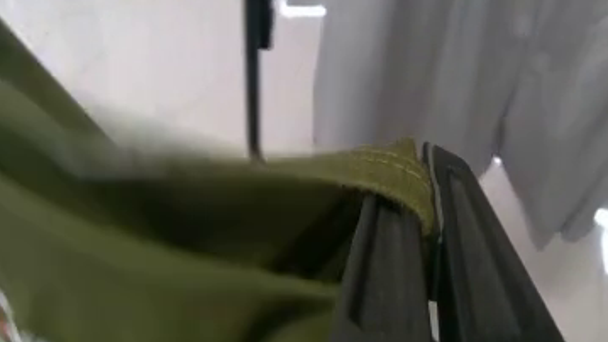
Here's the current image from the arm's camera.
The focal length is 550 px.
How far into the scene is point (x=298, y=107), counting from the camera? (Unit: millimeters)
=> 1462 mm
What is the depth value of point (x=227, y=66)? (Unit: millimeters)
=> 1548 mm
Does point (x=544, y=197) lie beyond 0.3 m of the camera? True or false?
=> True
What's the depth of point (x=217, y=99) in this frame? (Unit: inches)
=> 57.4 in
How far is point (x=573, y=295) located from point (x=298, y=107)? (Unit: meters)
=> 0.810 m
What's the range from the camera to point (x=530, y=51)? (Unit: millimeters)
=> 523 mm
